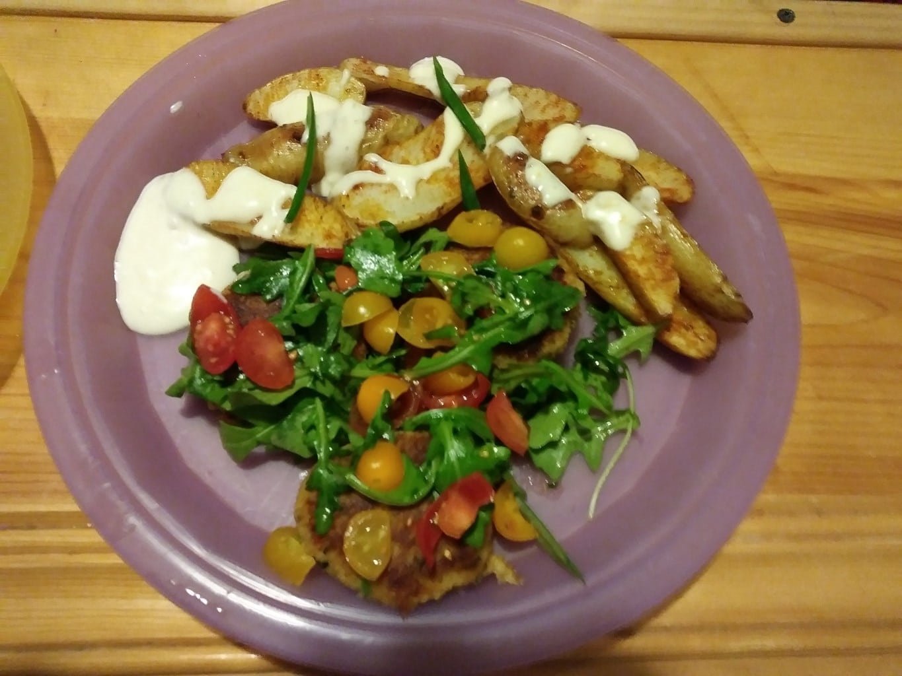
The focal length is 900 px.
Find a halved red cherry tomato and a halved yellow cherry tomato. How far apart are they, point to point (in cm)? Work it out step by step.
Halved red cherry tomato: pixel (459, 396), depth ≈ 29.4 cm
Halved yellow cherry tomato: pixel (368, 542), depth ≈ 27.2 cm
Difference across the image ≈ 5.1 cm
Depth difference = 29.4 - 27.2 = 2.2 cm
Distance = √(difference across the image² + depth difference²) = √(5.1² + 2.2²) = 5.6 cm
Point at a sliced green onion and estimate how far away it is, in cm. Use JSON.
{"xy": [306, 160], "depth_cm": 29.9}
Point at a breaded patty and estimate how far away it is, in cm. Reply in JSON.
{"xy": [404, 554], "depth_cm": 27.4}
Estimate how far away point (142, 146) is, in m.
0.317
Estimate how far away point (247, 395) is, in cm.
28.3
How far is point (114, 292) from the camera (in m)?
0.308
